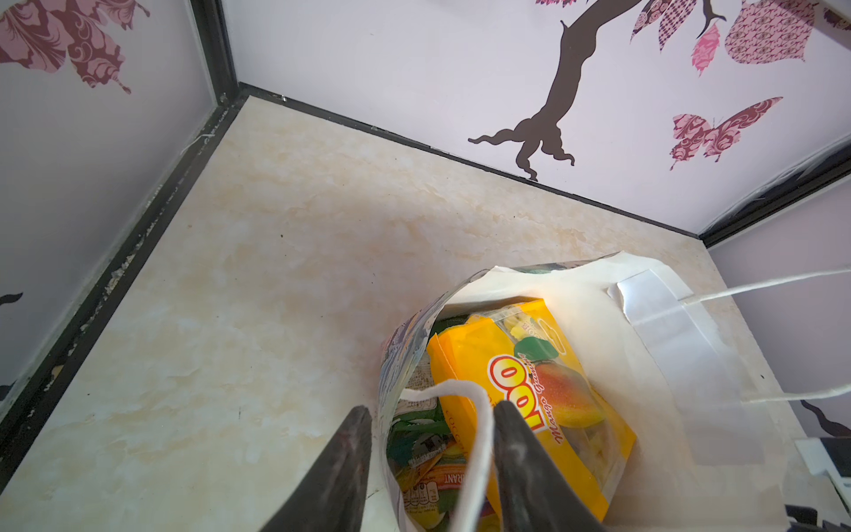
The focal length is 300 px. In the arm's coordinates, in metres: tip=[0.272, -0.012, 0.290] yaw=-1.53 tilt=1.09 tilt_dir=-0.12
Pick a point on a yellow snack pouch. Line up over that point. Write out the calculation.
Yellow snack pouch: pixel (530, 382)
Spot straight below the gripper: (350, 459)
Error right in the image ≈ 0.095 m
Error up in the image ≈ 0.033 m
Image right, in the arm's axes = (cos(yaw), sin(yaw)) = (cos(-1.53), sin(-1.53)) = (0.041, -0.999)
Image up, in the arm's axes = (-sin(yaw), cos(yaw)) = (0.999, 0.041)
Move = error right · image right + error up · image up = 0.095 · (0.041, -0.999) + 0.033 · (0.999, 0.041) = (0.037, -0.094) m
New position = tip + move = (0.272, -0.012) + (0.037, -0.094) = (0.309, -0.106) m
Distance to move = √(0.037² + (-0.094)²) = 0.101 m
Lined up before the move (within 0.02 m)? 0.101 ≥ 0.02, so no
